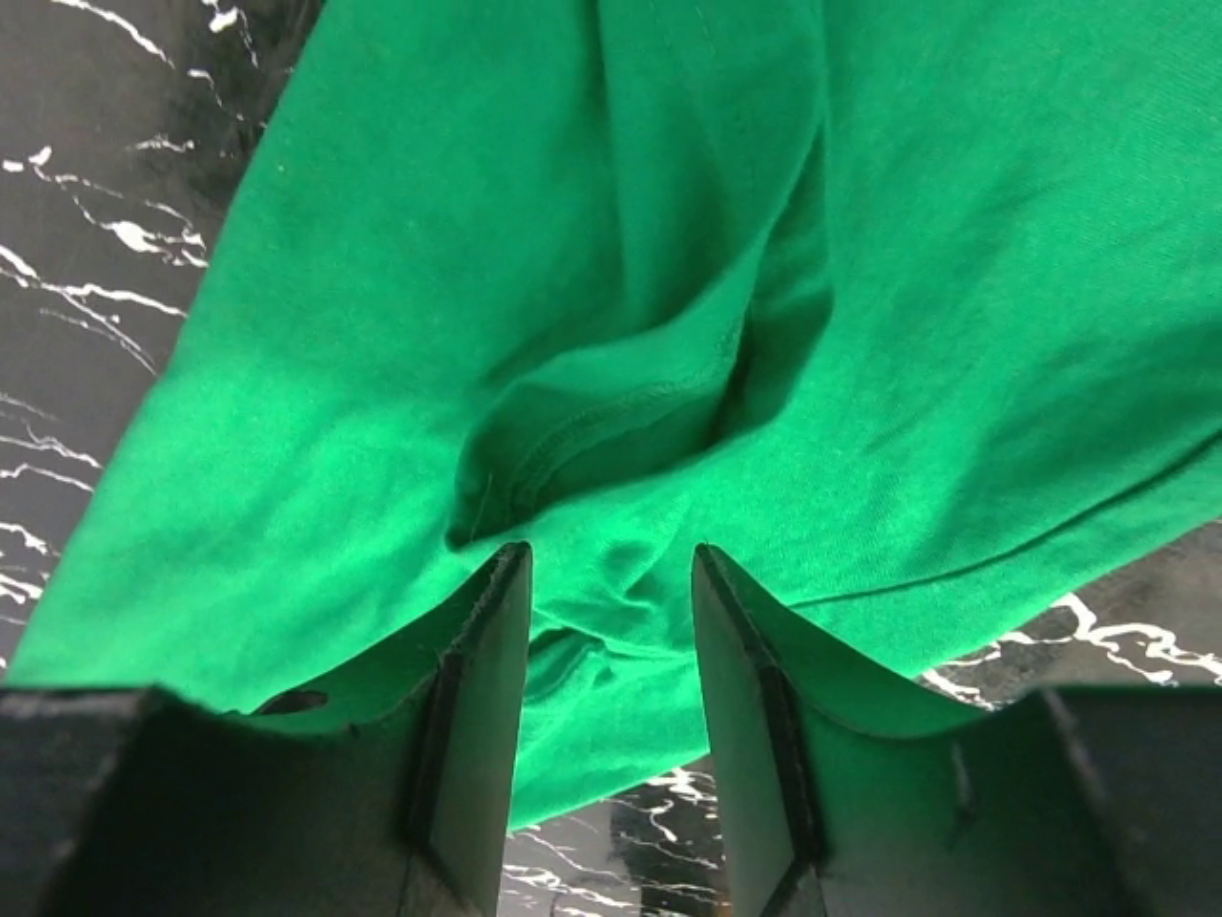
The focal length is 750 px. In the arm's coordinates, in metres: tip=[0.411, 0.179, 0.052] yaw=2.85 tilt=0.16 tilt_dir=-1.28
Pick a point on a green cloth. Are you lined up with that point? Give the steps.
Green cloth: at (833, 291)
Where the gripper would land: (618, 491)
Error right in the picture: about 0.038 m
Error up in the picture: about 0.049 m
Picture right, in the arm's axes = (cos(yaw), sin(yaw)) = (cos(2.85), sin(2.85)) = (-0.958, 0.287)
Picture up, in the arm's axes = (-sin(yaw), cos(yaw)) = (-0.287, -0.958)
Move = error right * picture right + error up * picture up = 0.038 * (-0.958, 0.287) + 0.049 * (-0.287, -0.958) = (-0.050, -0.036) m
Target = tip + move = (0.411, 0.179) + (-0.050, -0.036) = (0.361, 0.143) m
Length of the move = sqrt((-0.050)^2 + (-0.036)^2) = 0.062 m
Lined up (within 0.02 m)? 0.062 >= 0.02, so no
